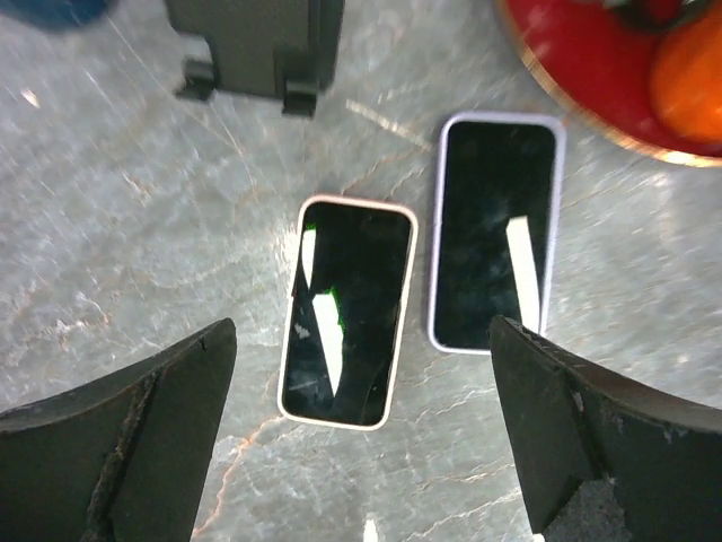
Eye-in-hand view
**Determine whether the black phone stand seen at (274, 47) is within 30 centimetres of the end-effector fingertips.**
yes

